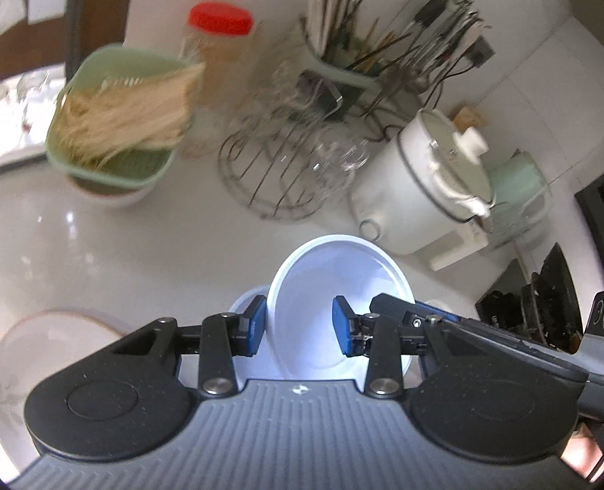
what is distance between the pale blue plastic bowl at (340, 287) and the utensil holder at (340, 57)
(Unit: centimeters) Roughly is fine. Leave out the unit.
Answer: 38
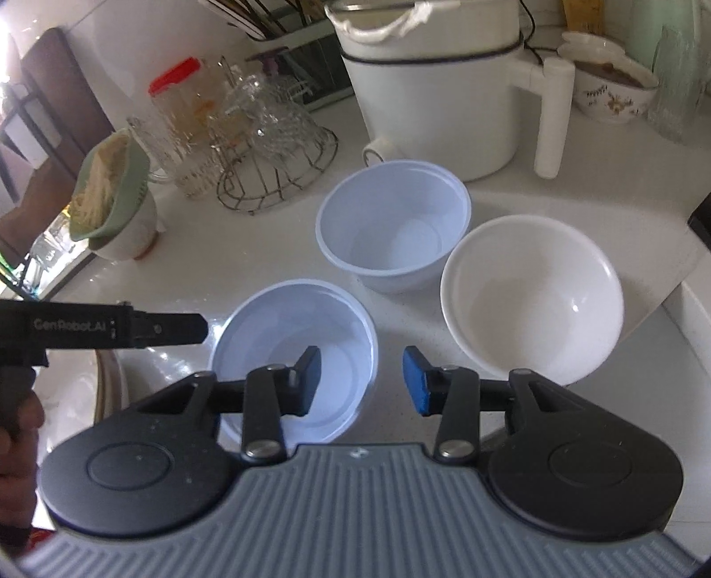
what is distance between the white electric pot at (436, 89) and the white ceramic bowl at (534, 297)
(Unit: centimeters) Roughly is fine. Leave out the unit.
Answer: 17
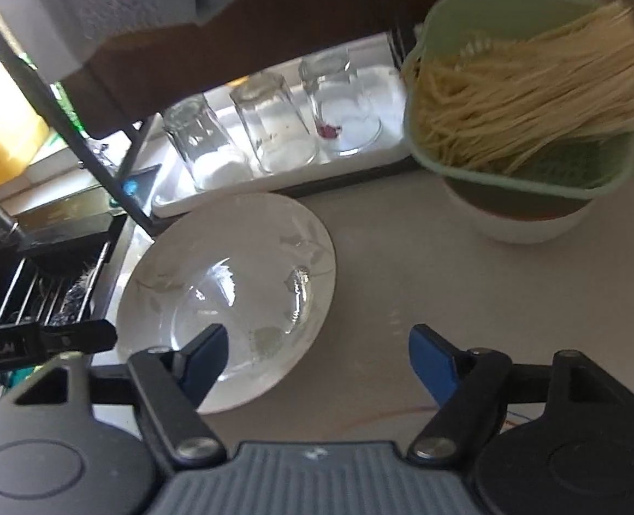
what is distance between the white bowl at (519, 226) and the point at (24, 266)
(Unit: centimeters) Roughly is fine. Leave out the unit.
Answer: 65
